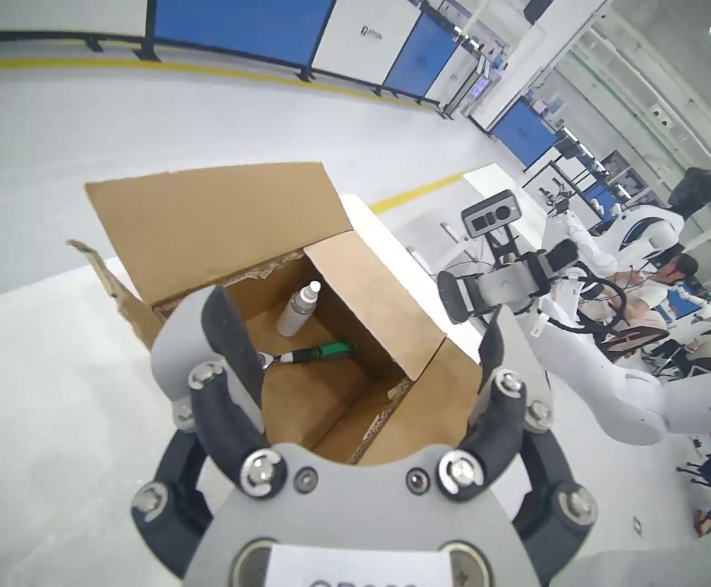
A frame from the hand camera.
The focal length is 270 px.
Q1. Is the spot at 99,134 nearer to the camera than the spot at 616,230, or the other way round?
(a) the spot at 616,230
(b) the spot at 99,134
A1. (b) the spot at 99,134

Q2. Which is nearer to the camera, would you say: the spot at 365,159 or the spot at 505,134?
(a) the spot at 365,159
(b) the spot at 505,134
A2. (a) the spot at 365,159

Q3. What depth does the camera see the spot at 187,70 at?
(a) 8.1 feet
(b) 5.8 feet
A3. (b) 5.8 feet

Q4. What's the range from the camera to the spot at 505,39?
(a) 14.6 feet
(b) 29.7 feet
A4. (a) 14.6 feet

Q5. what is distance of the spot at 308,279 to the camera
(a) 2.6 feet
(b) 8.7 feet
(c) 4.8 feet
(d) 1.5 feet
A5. (d) 1.5 feet

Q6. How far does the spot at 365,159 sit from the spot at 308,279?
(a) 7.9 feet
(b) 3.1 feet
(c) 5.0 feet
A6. (a) 7.9 feet

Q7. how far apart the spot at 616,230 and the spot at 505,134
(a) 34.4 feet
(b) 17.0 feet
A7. (b) 17.0 feet

